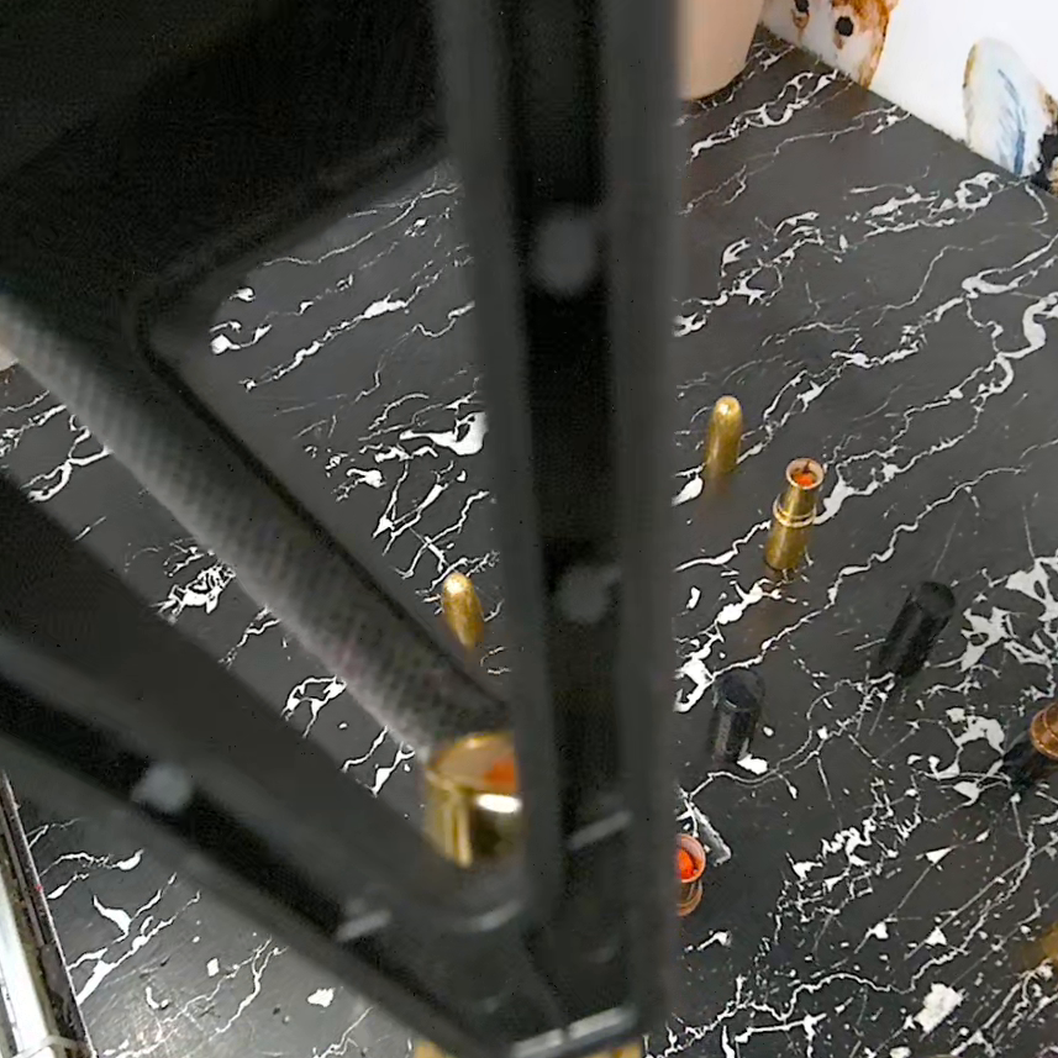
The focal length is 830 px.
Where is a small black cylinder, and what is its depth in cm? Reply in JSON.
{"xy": [931, 608], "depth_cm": 35.9}
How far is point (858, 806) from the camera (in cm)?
36.0
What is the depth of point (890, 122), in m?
0.596
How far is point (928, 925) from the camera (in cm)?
33.5
